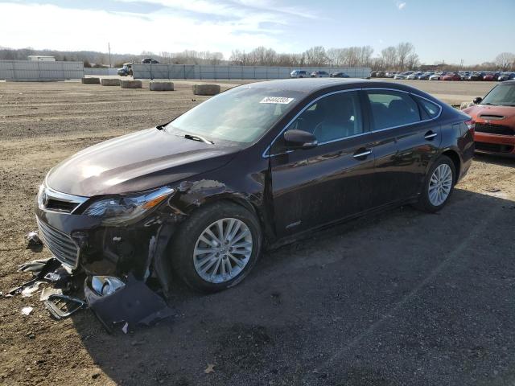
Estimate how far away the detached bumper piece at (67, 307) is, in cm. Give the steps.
Edges: (44, 305), (86, 305)
Actual size ≈ 34.6 cm
Size in the image = 86 − 44 = 42 px
Focal length ≈ 400 px
Depth = focal length × actual size / size in the image = 400 × 34.6 / 42 = 329.5 cm
